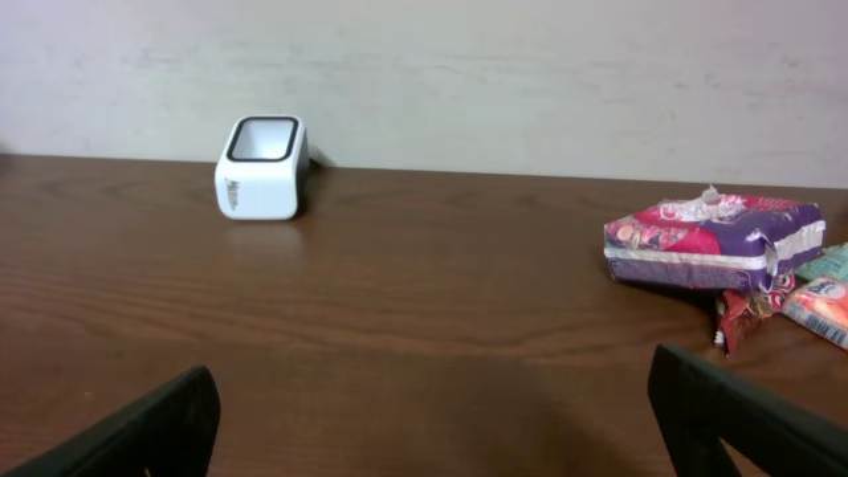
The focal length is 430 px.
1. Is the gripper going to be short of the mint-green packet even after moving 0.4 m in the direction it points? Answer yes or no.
no
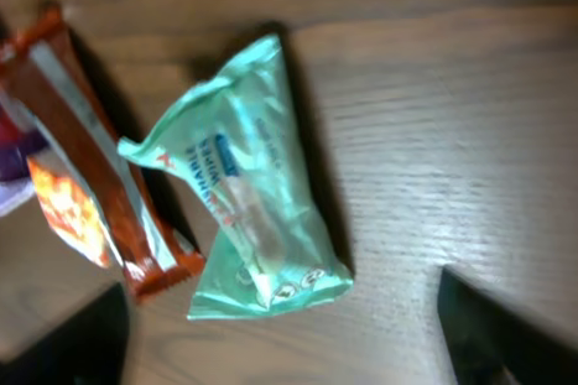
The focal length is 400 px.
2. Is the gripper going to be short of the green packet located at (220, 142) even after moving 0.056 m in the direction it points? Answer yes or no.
yes
